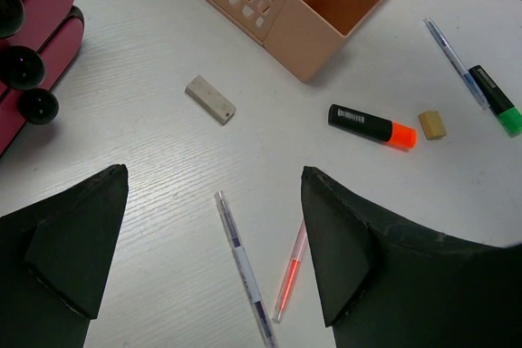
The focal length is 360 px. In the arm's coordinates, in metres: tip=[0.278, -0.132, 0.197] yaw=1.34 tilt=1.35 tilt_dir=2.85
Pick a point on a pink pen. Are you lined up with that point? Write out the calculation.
Pink pen: at (279, 311)
Where the gripper would land if it went straight down: (162, 242)
Gap right in the picture ≈ 0.106 m
Gap up in the picture ≈ -0.054 m
Picture right, in the arm's axes = (cos(yaw), sin(yaw)) = (cos(1.34), sin(1.34)) = (0.229, 0.973)
Picture up, in the arm's axes = (-sin(yaw), cos(yaw)) = (-0.973, 0.229)
Move = gap right · picture right + gap up · picture up = 0.106 · (0.229, 0.973) + (-0.054) · (-0.973, 0.229) = (0.077, 0.091) m
Target = tip + move = (0.278, -0.132) + (0.077, 0.091) = (0.355, -0.041) m
Length of the move = √(0.077² + 0.091²) = 0.119 m
Lined up (within 0.02 m)? 0.119 ≥ 0.02, so no
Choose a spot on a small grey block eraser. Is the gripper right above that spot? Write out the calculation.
Small grey block eraser: at (198, 89)
Where the gripper would land if it went straight down: (162, 242)
Gap right in the picture ≈ 0.022 m
Gap up in the picture ≈ 0.151 m
Picture right, in the arm's axes = (cos(yaw), sin(yaw)) = (cos(1.34), sin(1.34)) = (0.229, 0.973)
Picture up, in the arm's axes = (-sin(yaw), cos(yaw)) = (-0.973, 0.229)
Move = gap right · picture right + gap up · picture up = 0.022 · (0.229, 0.973) + 0.151 · (-0.973, 0.229) = (-0.142, 0.056) m
Target = tip + move = (0.278, -0.132) + (-0.142, 0.056) = (0.136, -0.076) m
Length of the move = √((-0.142)² + 0.056²) = 0.153 m
Lined up (within 0.02 m)? 0.153 ≥ 0.02, so no
